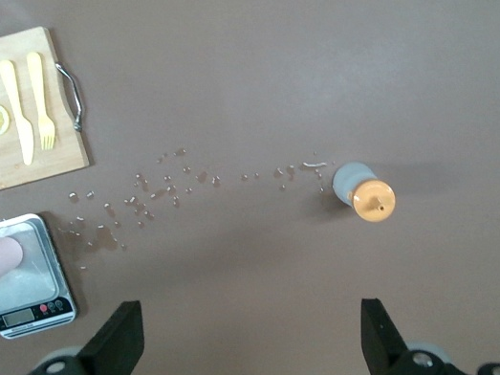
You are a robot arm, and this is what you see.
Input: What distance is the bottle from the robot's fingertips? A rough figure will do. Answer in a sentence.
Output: It measures 33 cm.
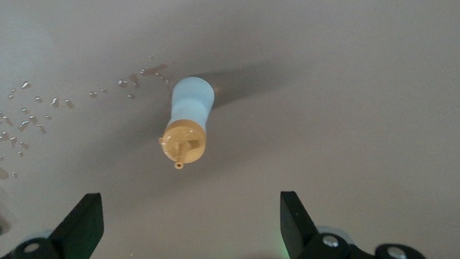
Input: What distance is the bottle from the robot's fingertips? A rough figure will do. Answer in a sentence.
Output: It measures 20 cm.
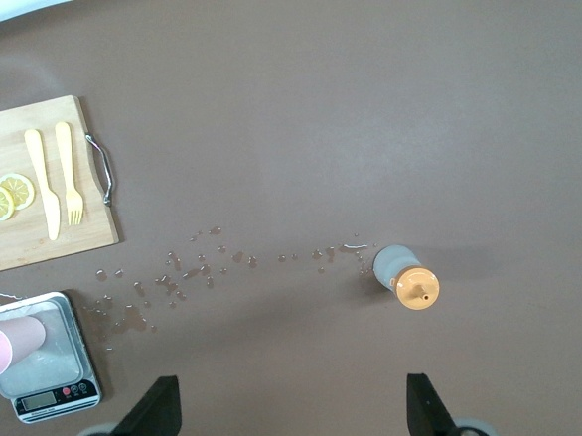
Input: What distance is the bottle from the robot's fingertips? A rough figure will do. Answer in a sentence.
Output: It measures 38 cm.
